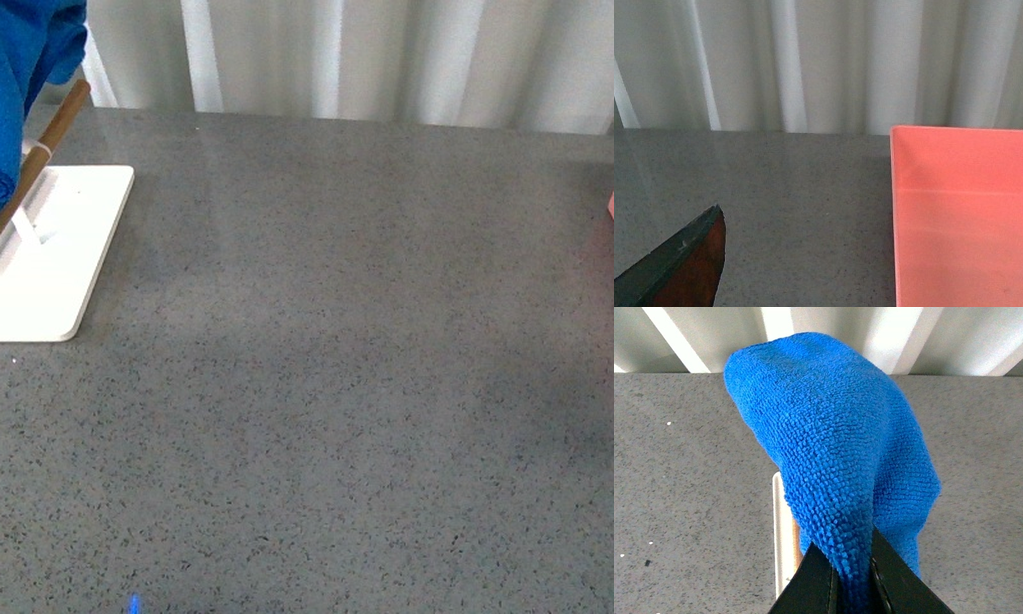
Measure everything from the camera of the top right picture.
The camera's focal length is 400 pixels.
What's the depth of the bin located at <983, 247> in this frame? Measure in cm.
48.3 centimetres
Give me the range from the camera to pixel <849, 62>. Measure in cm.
69.1 centimetres
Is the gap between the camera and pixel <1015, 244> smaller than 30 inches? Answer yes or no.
yes
